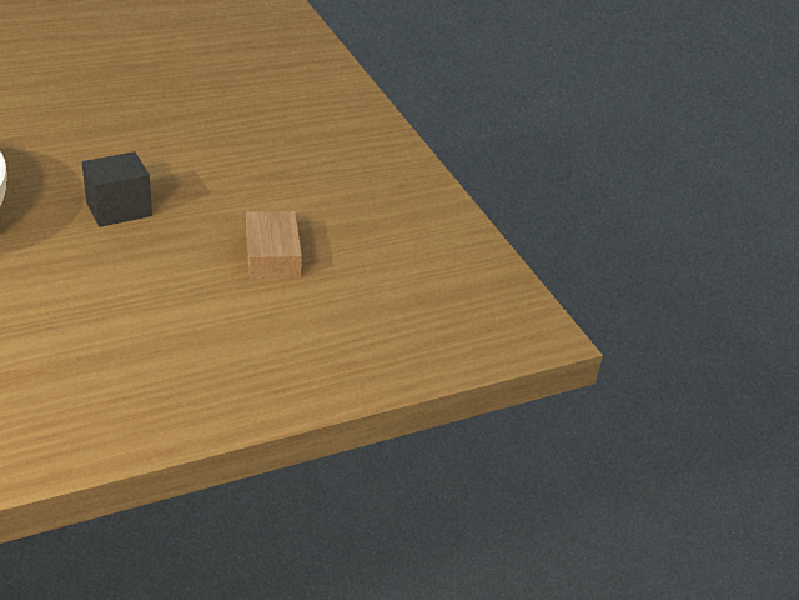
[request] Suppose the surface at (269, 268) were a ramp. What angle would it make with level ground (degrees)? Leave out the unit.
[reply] 90
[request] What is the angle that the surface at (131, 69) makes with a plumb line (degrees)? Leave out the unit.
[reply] 90
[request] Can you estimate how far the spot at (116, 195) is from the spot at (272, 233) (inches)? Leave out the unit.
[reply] 4.5
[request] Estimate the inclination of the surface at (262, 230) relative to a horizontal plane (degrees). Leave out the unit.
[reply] 0
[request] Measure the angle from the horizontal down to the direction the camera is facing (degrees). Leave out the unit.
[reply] 39
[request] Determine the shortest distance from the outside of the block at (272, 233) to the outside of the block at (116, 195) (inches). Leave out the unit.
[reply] 2.7
